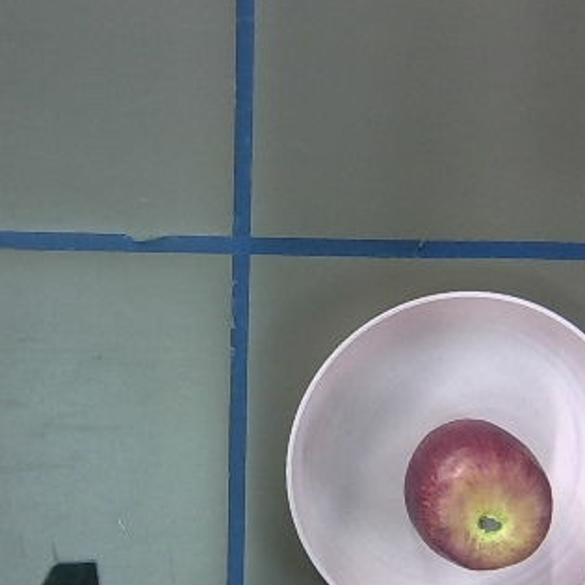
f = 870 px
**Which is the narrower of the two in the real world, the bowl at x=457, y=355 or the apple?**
apple

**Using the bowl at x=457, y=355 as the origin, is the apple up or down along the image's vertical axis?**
down

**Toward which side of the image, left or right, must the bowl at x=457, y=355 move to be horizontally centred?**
left

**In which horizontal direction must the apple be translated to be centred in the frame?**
left

